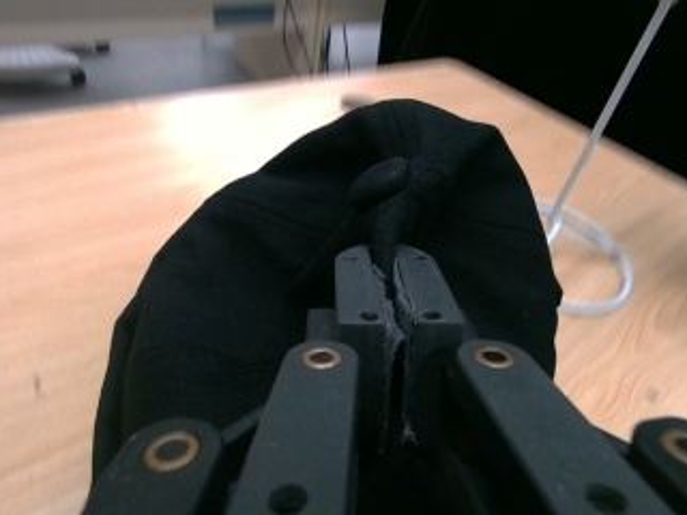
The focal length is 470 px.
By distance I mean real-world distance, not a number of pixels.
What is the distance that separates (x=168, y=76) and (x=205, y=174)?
5.620 feet

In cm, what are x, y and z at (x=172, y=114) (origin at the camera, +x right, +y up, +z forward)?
(-17.2, 14.4, 46.4)

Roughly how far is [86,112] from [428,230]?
0.426 metres

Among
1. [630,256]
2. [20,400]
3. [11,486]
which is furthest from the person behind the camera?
[630,256]

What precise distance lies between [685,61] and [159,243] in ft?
3.466

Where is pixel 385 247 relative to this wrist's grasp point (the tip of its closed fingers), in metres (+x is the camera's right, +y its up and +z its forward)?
(0.003, 0.010, 0.001)

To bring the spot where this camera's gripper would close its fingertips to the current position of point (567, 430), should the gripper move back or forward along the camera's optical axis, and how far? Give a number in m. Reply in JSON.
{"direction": "back", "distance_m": 0.057}

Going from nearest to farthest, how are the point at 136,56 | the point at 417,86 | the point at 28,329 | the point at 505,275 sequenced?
1. the point at 505,275
2. the point at 28,329
3. the point at 417,86
4. the point at 136,56

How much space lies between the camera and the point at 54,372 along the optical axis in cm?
23.9

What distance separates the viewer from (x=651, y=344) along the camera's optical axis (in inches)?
12.87

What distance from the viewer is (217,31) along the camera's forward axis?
4.757 ft

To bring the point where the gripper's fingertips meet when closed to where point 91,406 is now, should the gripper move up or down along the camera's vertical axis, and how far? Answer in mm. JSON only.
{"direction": "down", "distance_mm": 67}

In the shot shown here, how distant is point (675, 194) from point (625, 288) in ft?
0.712

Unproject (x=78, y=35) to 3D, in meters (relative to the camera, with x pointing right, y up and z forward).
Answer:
(-0.707, 0.593, 1.217)

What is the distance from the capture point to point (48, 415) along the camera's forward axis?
0.727 ft

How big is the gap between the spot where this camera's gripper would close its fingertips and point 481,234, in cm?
4.9

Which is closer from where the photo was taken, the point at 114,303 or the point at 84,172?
the point at 114,303

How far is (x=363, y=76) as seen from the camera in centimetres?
62.2

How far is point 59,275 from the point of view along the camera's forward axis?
287 mm

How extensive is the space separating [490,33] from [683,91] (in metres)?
0.525

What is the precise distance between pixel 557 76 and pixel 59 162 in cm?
113.7

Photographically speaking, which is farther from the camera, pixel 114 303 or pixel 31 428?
pixel 114 303

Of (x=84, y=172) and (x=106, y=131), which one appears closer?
(x=84, y=172)

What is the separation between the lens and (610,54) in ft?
3.345

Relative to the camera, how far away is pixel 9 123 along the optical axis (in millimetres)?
408

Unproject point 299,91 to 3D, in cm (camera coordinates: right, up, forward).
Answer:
(-5.3, 19.8, 55.3)

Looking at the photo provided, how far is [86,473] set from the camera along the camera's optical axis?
205 millimetres
